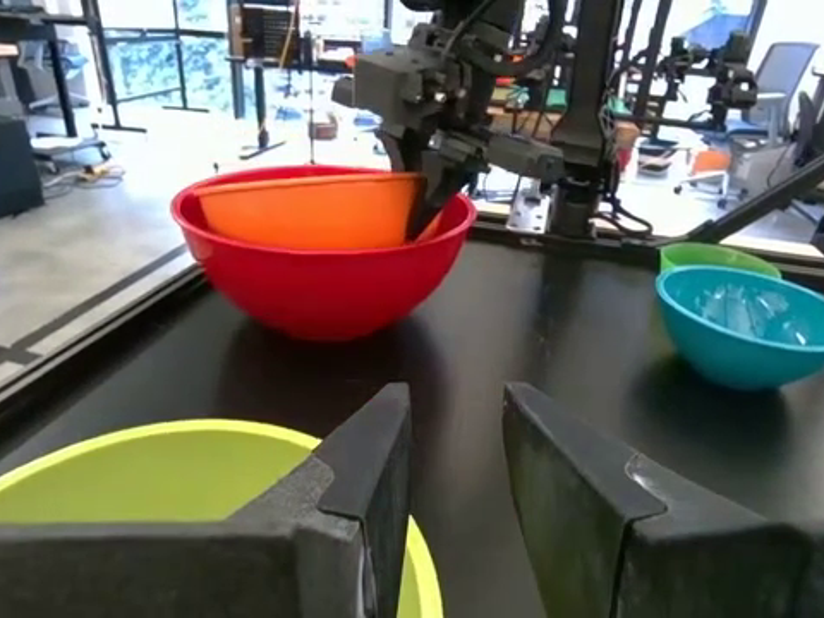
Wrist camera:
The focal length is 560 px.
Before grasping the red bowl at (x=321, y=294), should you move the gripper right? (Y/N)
N.
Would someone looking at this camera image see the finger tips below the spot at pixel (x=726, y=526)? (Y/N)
N.
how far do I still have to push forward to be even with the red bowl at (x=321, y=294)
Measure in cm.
28.2
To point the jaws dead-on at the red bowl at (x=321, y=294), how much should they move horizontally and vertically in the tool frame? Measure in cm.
7.0 left / 6.8 down
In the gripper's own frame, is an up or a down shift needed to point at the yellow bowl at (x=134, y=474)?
down
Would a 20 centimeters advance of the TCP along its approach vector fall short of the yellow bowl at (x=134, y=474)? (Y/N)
N.
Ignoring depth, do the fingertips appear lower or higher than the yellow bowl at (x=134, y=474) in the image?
Higher.
